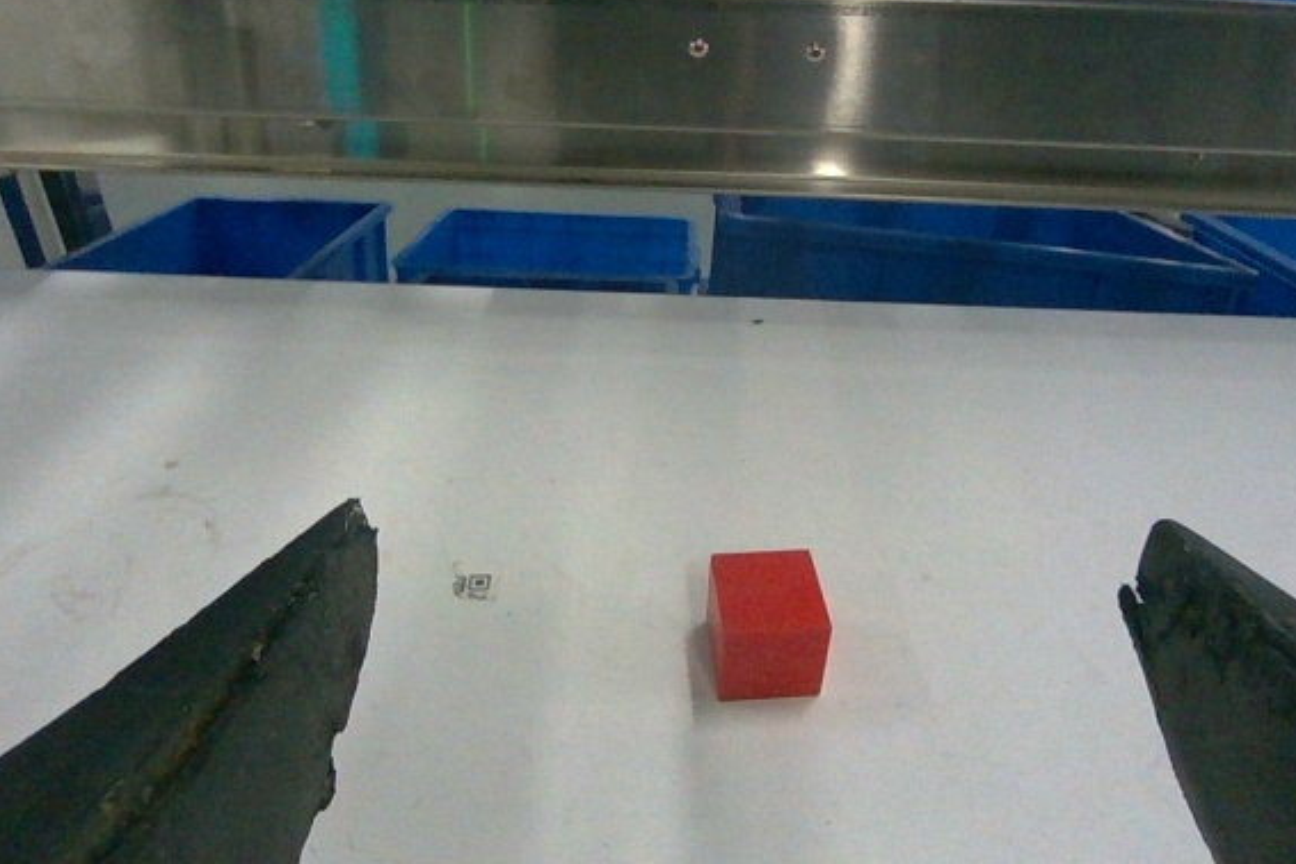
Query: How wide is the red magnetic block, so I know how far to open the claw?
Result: Roughly 39 millimetres
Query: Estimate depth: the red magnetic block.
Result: Roughly 295 millimetres
